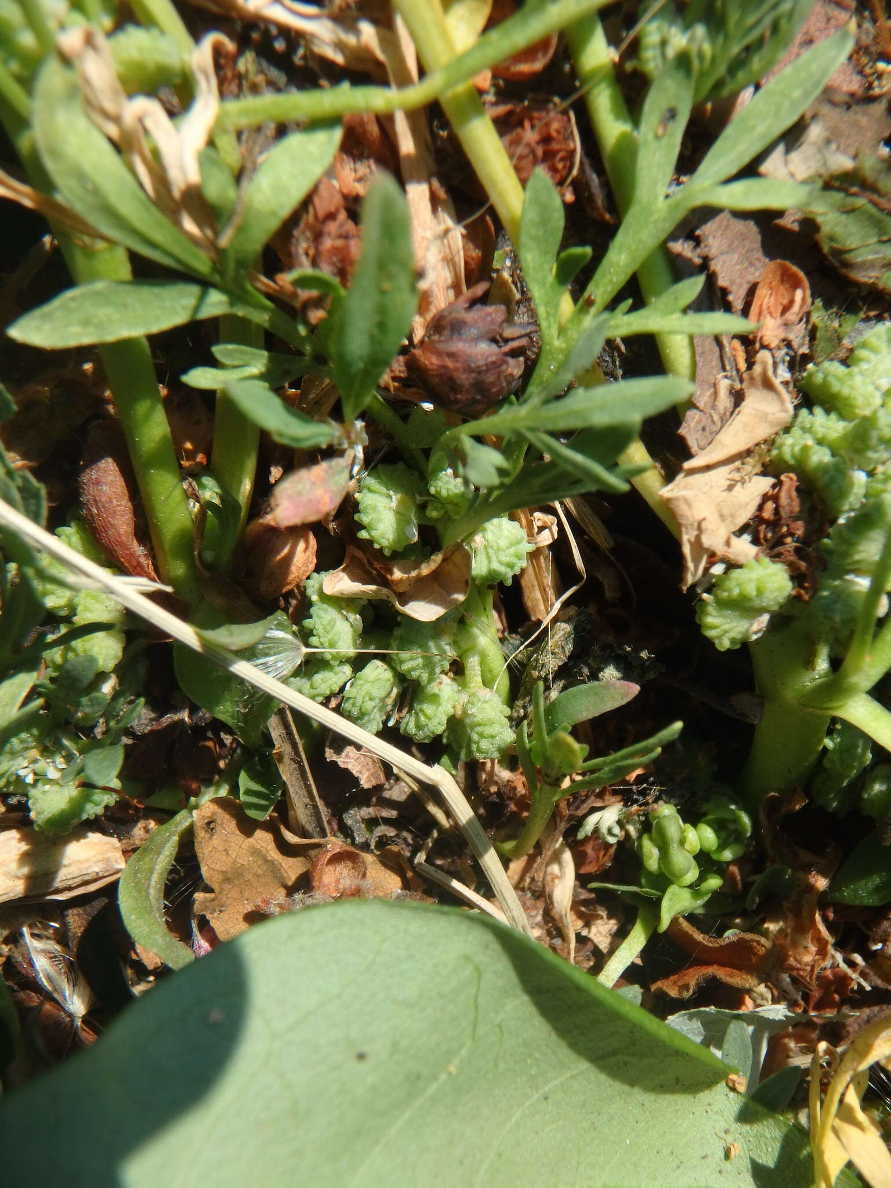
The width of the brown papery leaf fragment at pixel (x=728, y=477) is 0.6 cm.
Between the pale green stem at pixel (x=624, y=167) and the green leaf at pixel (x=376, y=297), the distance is 2.4 cm.
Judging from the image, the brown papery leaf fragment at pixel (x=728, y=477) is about 1.7 cm long.
